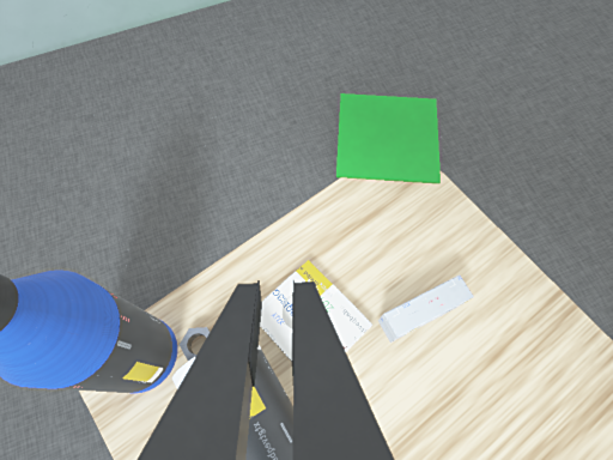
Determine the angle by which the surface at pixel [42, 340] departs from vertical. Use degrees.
25

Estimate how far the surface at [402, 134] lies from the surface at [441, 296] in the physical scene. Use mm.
179

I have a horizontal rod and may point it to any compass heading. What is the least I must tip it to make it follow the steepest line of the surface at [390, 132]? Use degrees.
0

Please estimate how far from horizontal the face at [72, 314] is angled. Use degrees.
65

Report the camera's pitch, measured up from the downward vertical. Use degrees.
23

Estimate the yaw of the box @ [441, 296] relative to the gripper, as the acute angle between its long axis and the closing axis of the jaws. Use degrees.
25

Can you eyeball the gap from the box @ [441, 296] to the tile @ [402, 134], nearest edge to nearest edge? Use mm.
102

